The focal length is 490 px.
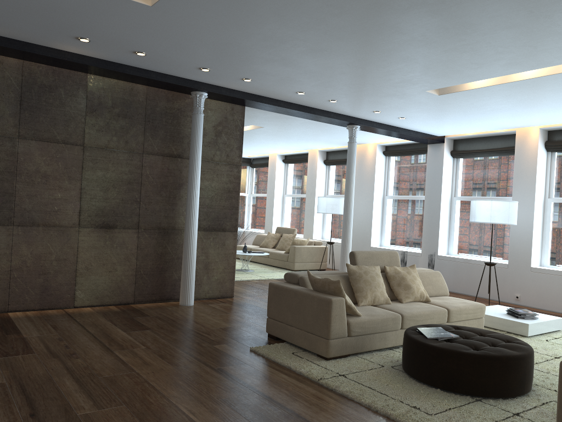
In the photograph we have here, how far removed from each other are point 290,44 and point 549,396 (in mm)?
3822

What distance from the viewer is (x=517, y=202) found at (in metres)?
7.55

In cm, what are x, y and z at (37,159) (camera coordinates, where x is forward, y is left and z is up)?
(571, 286, 61)

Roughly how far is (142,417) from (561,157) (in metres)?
7.91

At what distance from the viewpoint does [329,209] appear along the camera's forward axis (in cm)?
1050

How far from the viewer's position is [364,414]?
3326mm

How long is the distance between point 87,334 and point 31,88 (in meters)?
2.93

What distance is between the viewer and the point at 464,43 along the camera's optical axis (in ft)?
14.8

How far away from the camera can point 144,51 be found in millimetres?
5295

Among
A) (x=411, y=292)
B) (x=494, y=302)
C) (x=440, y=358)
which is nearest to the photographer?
(x=440, y=358)

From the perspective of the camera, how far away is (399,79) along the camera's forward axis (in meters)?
5.80

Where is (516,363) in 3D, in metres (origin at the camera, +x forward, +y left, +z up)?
(3.74, -1.81, -1.17)

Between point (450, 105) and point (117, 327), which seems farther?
point (450, 105)

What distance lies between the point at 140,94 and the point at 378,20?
3.54 metres

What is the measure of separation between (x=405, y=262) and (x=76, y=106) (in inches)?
248

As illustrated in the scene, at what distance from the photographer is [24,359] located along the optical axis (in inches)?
158

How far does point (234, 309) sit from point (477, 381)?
3.56 m

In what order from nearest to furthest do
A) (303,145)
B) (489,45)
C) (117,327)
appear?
(489,45) → (117,327) → (303,145)

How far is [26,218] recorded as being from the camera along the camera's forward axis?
18.6 ft

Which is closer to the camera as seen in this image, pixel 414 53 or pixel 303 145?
pixel 414 53

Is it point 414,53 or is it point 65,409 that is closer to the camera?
point 65,409

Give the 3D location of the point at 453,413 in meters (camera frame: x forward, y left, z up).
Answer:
(3.39, -1.20, -1.41)

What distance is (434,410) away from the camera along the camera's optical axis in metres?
3.42
